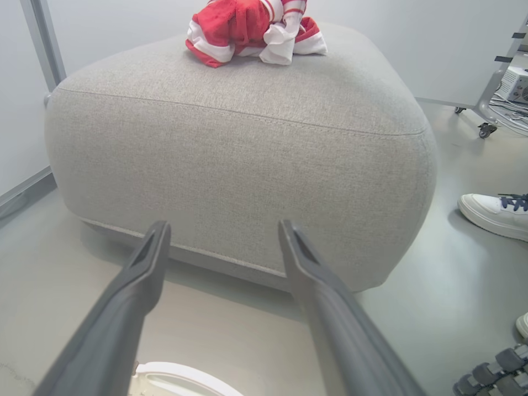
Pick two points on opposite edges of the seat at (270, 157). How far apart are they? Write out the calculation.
True span ~ 49.6 cm
Endpoints: (48, 157), (436, 157)
Apparent span = 436 - 48 = 388 px
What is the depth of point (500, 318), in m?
0.436
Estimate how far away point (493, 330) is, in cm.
42.0
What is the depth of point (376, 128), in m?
0.269
